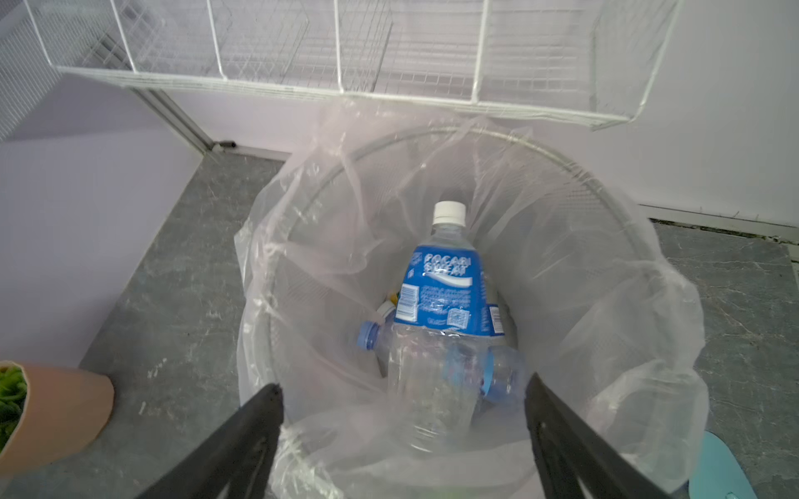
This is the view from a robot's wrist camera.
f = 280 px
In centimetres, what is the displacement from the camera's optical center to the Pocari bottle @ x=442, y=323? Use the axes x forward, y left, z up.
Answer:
[22.8, -3.1, -6.3]
